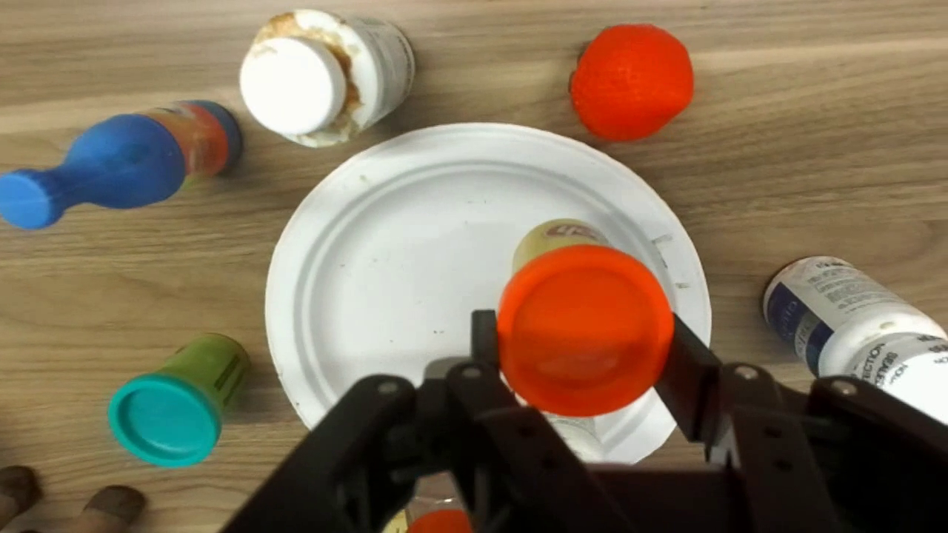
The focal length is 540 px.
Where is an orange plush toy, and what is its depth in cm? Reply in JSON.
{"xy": [632, 82], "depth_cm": 19.6}
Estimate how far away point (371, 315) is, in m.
0.287
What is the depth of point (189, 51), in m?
0.242
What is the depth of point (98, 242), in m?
0.281
